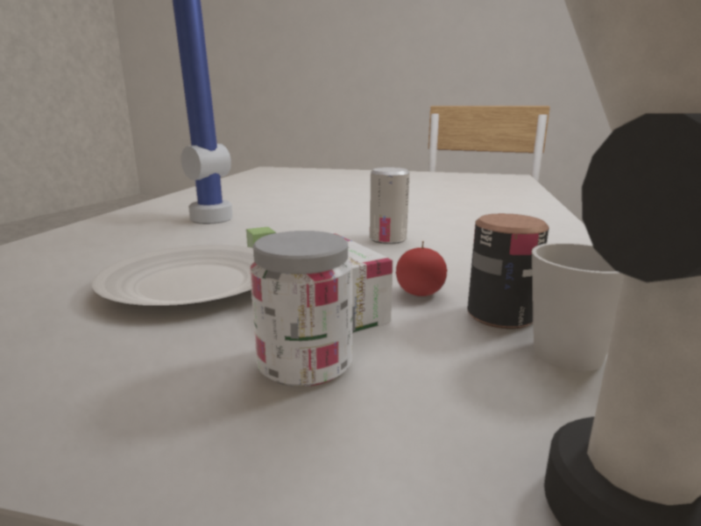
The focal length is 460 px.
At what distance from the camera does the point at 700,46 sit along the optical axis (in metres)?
0.195

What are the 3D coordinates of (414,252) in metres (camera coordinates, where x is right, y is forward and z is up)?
(0.077, 0.553, 0.012)

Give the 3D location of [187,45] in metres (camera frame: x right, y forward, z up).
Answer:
(-0.294, 0.832, 0.392)

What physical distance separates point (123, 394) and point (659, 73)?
0.409m

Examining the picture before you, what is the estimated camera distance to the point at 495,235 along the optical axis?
46.0 centimetres

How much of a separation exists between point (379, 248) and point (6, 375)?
517 millimetres

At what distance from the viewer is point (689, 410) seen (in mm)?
212

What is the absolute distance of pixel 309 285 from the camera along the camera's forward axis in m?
0.352

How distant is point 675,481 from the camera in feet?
0.737

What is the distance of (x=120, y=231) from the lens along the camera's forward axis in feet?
2.822

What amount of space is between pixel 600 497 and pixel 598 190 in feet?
0.505

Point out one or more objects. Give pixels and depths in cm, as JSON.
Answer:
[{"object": "cup", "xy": [573, 305], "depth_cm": 38.6}, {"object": "jar", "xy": [302, 307], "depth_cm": 35.7}, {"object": "can", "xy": [389, 205], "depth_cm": 76.2}]

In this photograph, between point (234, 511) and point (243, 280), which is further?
point (243, 280)

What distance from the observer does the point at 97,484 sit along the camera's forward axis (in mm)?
286

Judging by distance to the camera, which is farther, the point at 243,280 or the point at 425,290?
the point at 243,280

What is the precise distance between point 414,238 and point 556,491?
1.951ft

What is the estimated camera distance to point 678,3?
0.659 feet

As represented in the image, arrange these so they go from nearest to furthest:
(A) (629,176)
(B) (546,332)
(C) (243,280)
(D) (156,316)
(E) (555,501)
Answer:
1. (A) (629,176)
2. (E) (555,501)
3. (B) (546,332)
4. (D) (156,316)
5. (C) (243,280)
